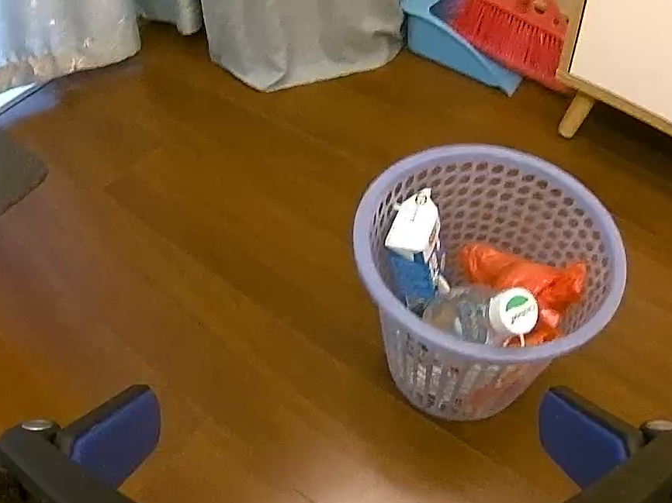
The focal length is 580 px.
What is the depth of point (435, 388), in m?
0.49
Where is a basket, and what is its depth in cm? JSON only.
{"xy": [501, 197], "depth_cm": 54.7}
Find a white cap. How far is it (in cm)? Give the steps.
Position in the image: (514, 308)
Edge pixels: (488, 317), (538, 307)
Size in the image = √((538 − 488)² + (317 − 307)²) = 51 px
Actual size ≈ 3.6 cm
Distance = focal length × actual size / size in the image = 580 × 3.6 / 51 = 40.9 cm
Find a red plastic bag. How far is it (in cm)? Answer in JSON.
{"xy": [501, 270], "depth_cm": 52.9}
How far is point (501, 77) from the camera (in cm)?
96.9
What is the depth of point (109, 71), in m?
1.01
